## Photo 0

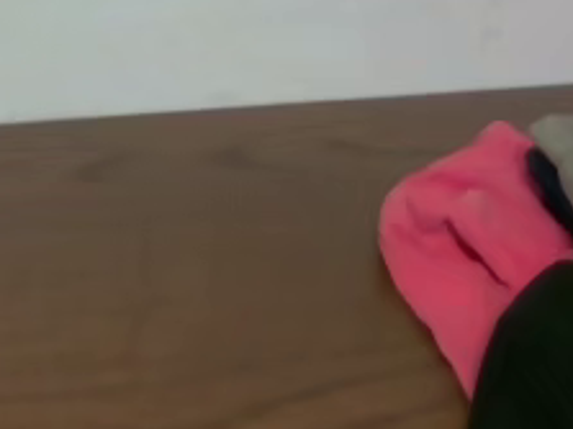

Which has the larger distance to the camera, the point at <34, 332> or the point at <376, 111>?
the point at <376, 111>
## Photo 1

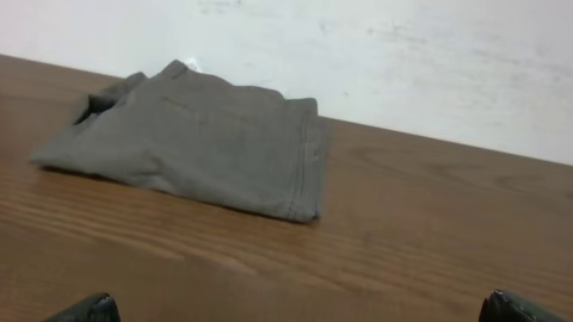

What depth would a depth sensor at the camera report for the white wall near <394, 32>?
53.9 centimetres
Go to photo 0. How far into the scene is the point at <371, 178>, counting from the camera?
54.0 centimetres
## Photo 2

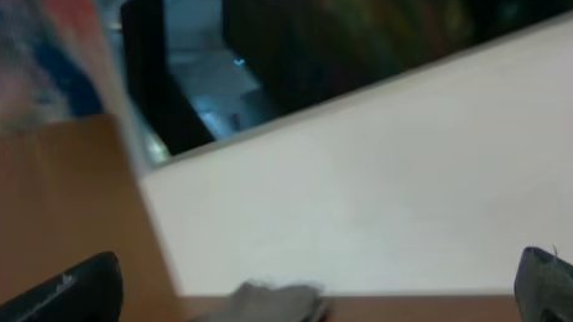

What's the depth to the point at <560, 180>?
52.6 centimetres
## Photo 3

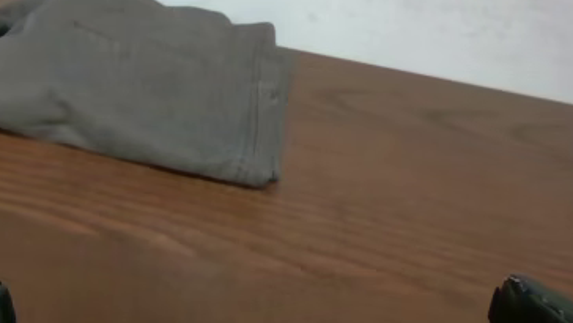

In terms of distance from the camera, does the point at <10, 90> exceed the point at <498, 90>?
no
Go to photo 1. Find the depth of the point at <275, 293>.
30.3 centimetres
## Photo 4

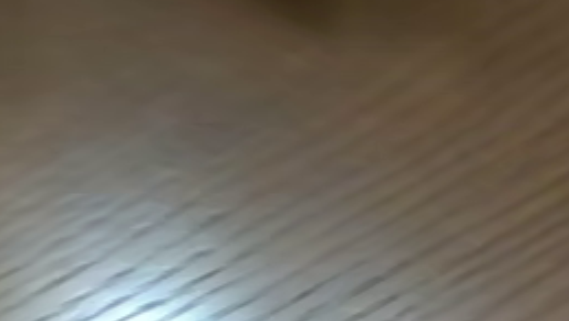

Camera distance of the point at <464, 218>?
16.4 centimetres
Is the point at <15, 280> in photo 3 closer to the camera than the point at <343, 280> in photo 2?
yes
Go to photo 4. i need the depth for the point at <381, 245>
16.3 centimetres
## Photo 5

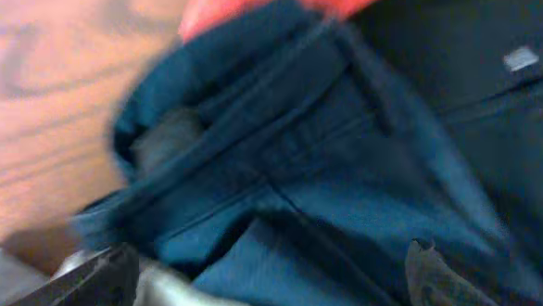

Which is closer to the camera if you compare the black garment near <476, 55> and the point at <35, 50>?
the black garment near <476, 55>
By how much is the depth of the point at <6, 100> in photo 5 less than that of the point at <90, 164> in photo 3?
16.0 centimetres
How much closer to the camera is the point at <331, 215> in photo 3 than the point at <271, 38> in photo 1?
18.6 centimetres
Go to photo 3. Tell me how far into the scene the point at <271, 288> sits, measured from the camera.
31.5 centimetres
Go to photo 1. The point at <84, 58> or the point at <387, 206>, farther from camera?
the point at <84, 58>
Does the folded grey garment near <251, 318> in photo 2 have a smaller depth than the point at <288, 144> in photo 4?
no
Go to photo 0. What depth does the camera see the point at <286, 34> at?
61.1 centimetres
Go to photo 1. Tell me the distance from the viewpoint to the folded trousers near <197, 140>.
43.1 centimetres
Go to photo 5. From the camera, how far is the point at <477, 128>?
16.1 centimetres
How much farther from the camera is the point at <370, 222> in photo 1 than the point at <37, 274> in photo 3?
11.6 centimetres
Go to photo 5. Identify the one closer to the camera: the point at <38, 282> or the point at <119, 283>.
the point at <119, 283>
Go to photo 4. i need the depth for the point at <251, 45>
14.9 centimetres
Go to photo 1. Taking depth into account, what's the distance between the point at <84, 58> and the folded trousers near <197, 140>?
32.3 centimetres
